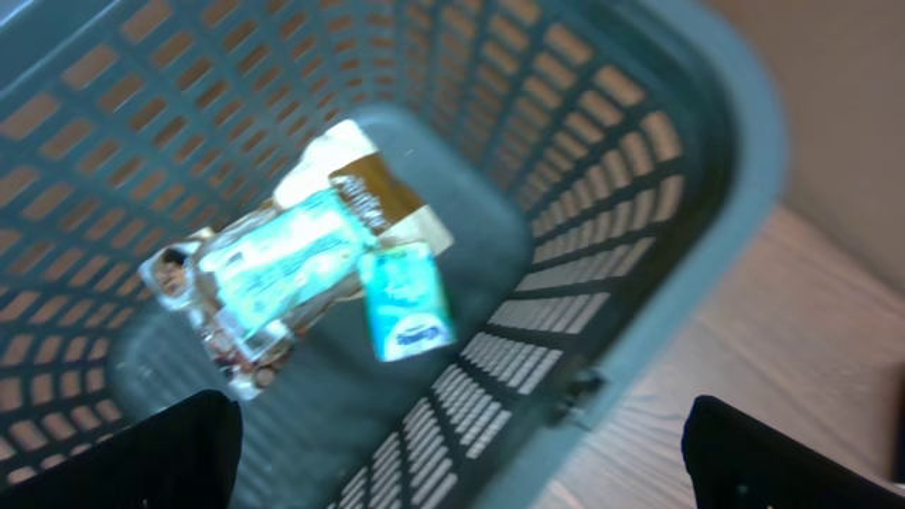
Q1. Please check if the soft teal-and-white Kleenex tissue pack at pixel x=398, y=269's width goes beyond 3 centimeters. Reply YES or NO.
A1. YES

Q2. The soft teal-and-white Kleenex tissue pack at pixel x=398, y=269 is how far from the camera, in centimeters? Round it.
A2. 31 centimeters

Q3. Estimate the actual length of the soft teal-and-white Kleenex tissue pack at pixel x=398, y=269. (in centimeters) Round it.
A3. 7 centimeters

